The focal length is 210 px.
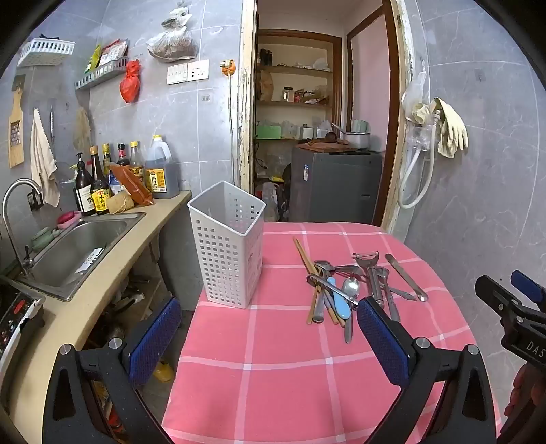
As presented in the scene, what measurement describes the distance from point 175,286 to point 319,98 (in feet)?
6.72

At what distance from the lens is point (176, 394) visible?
17.8 cm

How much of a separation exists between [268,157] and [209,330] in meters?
1.98

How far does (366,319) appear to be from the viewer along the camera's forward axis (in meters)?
0.09

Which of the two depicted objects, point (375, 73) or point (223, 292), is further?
point (375, 73)

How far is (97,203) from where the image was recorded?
0.58 metres

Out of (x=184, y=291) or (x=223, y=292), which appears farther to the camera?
(x=184, y=291)

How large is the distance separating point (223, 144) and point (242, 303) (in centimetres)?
64.4

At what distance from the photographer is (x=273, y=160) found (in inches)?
79.02

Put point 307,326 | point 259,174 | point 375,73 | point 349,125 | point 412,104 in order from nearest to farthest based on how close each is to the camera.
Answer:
point 307,326
point 412,104
point 375,73
point 349,125
point 259,174

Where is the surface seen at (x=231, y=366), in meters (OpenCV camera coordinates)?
(-0.048, 0.161, 0.226)

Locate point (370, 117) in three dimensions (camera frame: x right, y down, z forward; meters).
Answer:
(0.755, -0.903, 1.254)

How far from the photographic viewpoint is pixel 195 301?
113.2cm

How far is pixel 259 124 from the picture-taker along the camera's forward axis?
1.75 meters

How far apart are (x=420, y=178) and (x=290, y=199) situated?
1057mm

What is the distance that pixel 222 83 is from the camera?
61.4 centimetres

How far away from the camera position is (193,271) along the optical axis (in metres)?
1.02
